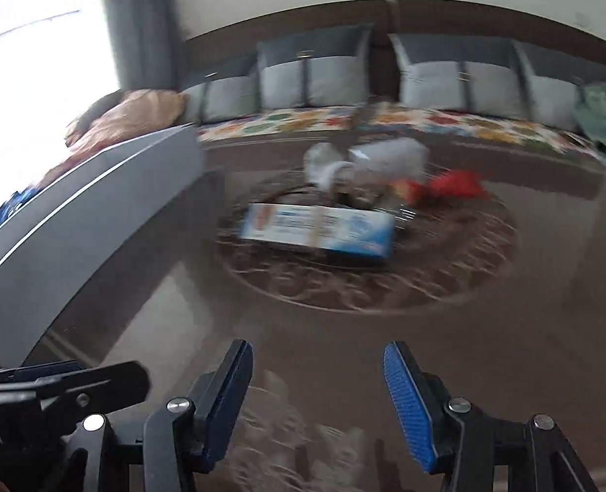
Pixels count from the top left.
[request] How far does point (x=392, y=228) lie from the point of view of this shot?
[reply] about 0.247 m
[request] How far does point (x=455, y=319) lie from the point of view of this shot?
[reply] about 0.195 m
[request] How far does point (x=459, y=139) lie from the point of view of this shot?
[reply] about 0.533 m
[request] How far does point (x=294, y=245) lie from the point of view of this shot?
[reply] about 0.274 m
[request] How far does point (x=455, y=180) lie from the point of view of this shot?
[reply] about 0.306 m
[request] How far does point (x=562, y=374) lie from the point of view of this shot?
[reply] about 0.134 m
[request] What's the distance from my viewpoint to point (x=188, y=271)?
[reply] about 0.295 m
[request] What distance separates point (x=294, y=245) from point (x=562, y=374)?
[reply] about 0.247 m
